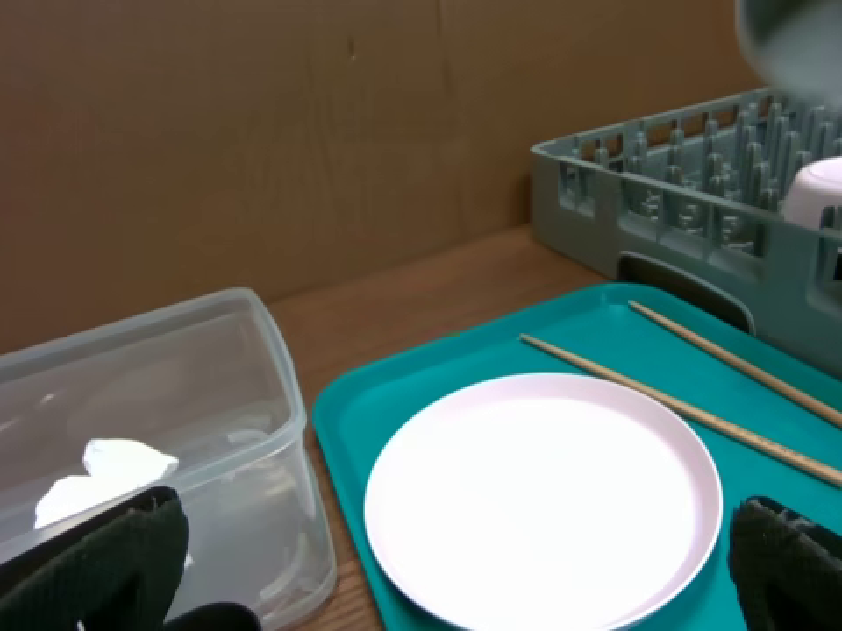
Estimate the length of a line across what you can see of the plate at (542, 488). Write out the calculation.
Physical size ≈ 18.2 cm
Edge pixels: (365, 502), (721, 502)
Size in pixels = 721 − 365 = 356 px
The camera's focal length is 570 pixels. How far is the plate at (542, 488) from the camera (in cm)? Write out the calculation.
Distance from the camera = focal length × physical size / size in pixels = 570 × 18.2 / 356 = 29.1 cm
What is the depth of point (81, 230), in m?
0.508
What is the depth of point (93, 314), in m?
0.539
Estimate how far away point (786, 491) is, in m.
0.300
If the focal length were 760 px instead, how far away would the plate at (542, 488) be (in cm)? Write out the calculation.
Distance from the camera = focal length × physical size / size in pixels = 760 × 18.2 / 356 = 38.9 cm
